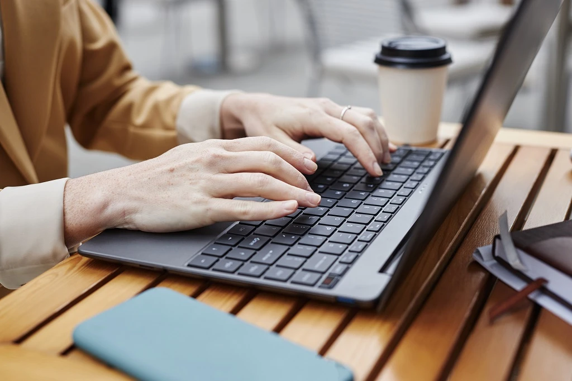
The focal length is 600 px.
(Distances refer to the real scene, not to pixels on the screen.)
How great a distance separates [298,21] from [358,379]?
5504 millimetres

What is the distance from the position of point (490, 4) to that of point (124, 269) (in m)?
3.20

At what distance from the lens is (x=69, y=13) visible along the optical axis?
1.00 m

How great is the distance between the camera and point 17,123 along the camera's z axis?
0.93 metres

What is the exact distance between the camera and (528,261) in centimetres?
51

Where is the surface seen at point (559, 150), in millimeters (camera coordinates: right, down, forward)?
(410, -60, 895)

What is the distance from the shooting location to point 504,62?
43 centimetres

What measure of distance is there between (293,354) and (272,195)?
226 millimetres

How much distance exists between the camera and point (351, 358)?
17.4 inches

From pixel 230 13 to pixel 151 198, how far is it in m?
4.21

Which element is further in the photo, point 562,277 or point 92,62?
point 92,62

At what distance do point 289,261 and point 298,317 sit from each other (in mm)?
60

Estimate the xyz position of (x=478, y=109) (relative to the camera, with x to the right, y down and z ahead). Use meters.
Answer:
(0.13, -0.06, 0.41)

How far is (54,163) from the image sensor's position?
105 cm

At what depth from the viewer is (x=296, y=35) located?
5.30 metres

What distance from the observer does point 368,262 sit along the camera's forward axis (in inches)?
20.7

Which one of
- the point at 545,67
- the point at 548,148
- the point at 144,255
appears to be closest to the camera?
the point at 144,255

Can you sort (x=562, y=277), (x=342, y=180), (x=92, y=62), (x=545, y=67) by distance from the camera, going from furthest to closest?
(x=545, y=67), (x=92, y=62), (x=342, y=180), (x=562, y=277)

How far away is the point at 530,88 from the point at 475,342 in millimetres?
3119

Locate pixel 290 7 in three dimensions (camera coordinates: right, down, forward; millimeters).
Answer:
(41, -1798, 5879)

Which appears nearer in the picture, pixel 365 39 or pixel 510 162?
pixel 510 162

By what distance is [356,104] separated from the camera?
10.8 feet

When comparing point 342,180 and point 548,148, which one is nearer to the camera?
point 342,180
